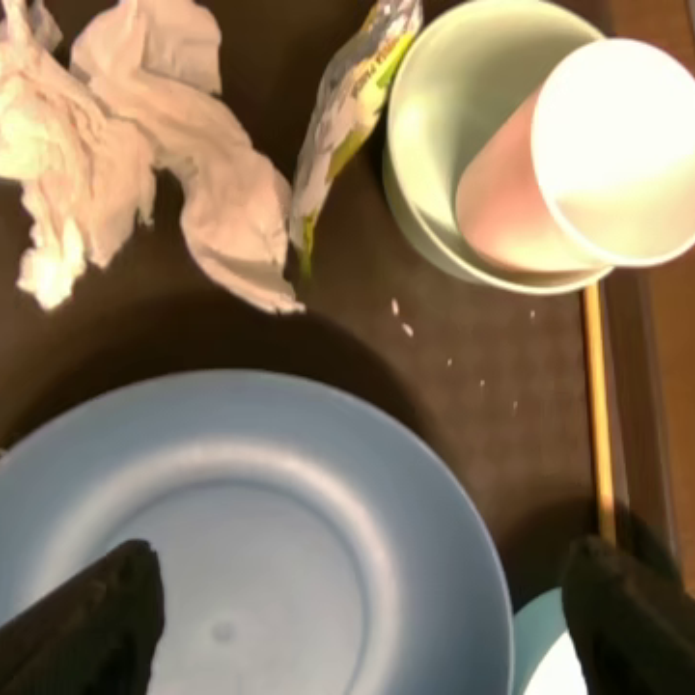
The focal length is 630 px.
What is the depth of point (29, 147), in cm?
20.6
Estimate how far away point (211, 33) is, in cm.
24.3
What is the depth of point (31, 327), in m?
0.24
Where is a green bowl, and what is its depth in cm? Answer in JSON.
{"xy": [493, 47], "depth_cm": 26.3}
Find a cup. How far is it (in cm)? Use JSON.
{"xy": [595, 176], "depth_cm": 23.7}
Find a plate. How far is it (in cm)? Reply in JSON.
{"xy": [307, 520], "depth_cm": 25.4}
